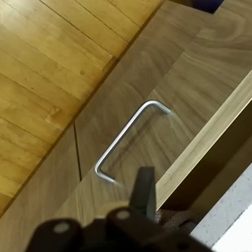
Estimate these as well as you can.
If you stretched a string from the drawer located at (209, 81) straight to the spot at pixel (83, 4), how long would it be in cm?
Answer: 81.7 centimeters
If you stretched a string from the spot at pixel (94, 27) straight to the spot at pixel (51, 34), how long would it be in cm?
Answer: 12.6 centimeters
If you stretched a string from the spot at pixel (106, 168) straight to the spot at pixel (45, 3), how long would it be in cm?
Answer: 76.9 centimeters
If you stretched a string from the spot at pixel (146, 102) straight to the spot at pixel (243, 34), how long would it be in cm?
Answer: 12.5 centimeters
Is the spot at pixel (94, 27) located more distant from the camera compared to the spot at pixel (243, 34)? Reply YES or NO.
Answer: YES
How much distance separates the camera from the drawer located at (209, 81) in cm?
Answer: 35.1 centimeters
